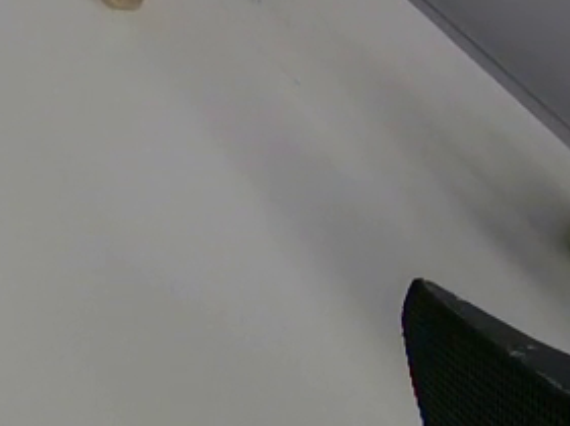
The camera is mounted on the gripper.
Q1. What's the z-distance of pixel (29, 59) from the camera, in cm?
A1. 55.0 cm

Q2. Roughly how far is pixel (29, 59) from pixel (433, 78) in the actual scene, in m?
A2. 0.362 m

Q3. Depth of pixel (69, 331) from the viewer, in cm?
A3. 42.4 cm

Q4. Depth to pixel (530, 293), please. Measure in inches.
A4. 23.2 in

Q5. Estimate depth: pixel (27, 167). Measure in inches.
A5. 19.1 in

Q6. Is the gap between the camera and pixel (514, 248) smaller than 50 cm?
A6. No

